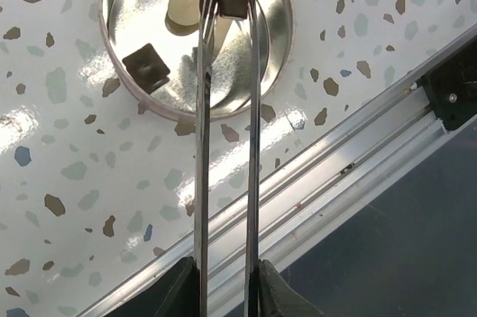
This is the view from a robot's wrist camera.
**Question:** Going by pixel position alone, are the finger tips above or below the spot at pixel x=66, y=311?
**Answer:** The finger tips appear above the spot at pixel x=66, y=311 in the photo.

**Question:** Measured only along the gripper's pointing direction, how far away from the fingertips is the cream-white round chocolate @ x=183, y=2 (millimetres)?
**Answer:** Looks like 216 mm.

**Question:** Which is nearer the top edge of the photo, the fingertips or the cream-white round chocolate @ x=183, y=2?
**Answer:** The cream-white round chocolate @ x=183, y=2 is nearer the top of the photo than the fingertips.

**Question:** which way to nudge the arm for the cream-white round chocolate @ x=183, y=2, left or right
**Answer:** Should be left.

